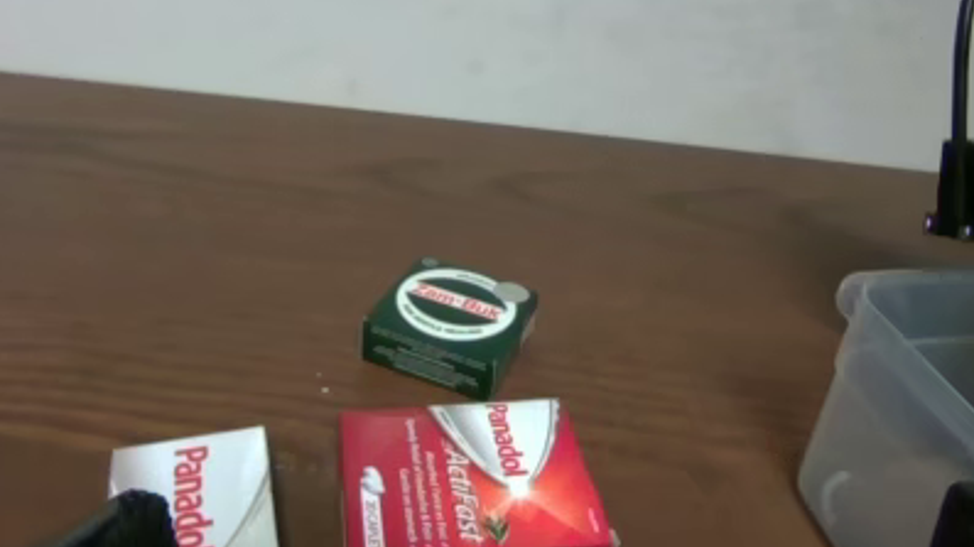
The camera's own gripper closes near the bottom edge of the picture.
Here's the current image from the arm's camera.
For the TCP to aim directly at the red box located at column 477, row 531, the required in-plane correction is 2 centimetres left and 13 centimetres down.
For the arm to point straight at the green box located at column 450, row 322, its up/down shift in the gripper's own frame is 12 centimetres down.
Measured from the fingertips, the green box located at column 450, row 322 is 27 centimetres away.
